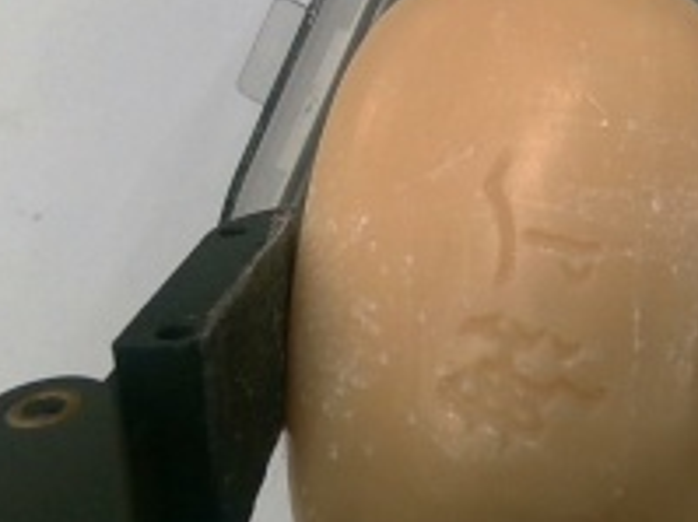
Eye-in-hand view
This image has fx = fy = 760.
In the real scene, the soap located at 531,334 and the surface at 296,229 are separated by 39 millimeters, point to point.
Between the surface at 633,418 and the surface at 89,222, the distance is 185 millimeters.
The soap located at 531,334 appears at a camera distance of 76 millimeters.
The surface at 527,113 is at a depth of 81 millimeters.
